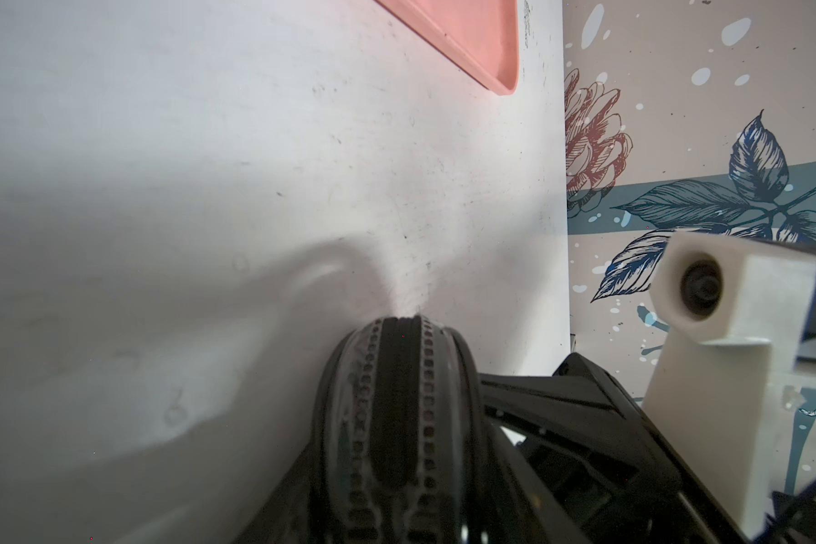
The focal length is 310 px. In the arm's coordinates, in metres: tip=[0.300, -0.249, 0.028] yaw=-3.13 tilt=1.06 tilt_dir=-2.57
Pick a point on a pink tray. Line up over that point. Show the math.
Pink tray: pixel (470, 26)
Spot straight below the gripper: (355, 419)
Offset right in the picture ≈ 0.094 m
Offset up in the picture ≈ 0.185 m
Picture right, in the arm's axes = (cos(yaw), sin(yaw)) = (cos(-3.13), sin(-3.13)) = (-1.000, -0.012)
Picture up, in the arm's axes = (-sin(yaw), cos(yaw)) = (0.012, -1.000)
Move = offset right · picture right + offset up · picture up = 0.094 · (-1.000, -0.012) + 0.185 · (0.012, -1.000) = (-0.092, -0.186) m
Goal = tip + move = (0.300, -0.249) + (-0.092, -0.186) = (0.208, -0.435) m
Length of the move = √((-0.092)² + (-0.186)²) = 0.208 m
Lined up already (within 0.02 m)? 0.208 ≥ 0.02, so no
